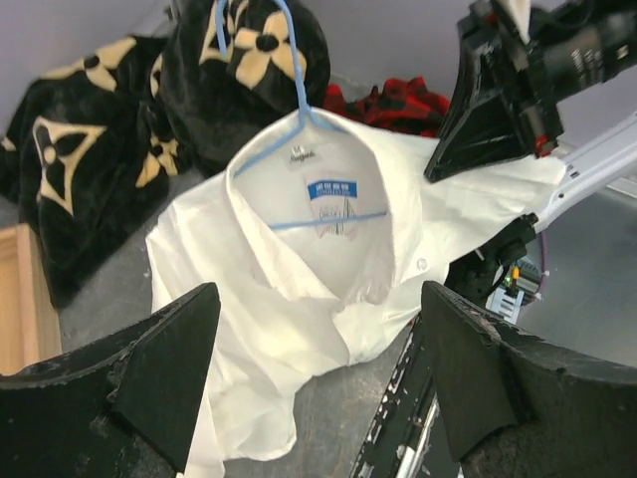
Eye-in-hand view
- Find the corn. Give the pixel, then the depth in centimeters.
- Not found.
